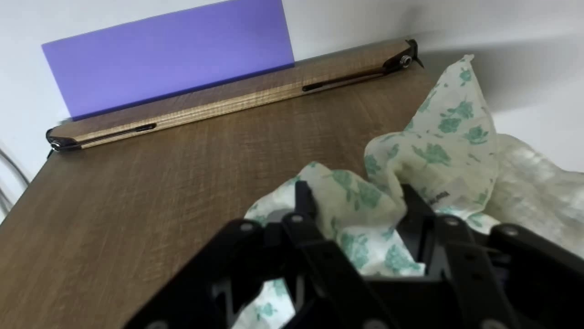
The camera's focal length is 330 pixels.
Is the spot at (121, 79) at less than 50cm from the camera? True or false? true
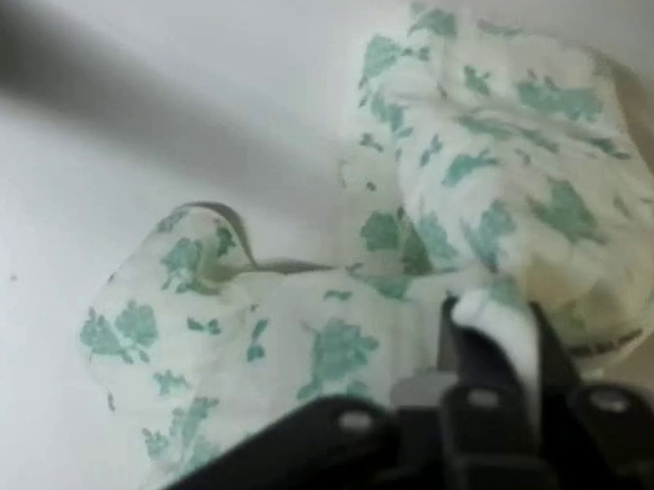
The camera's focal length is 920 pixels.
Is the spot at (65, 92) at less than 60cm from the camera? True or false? true
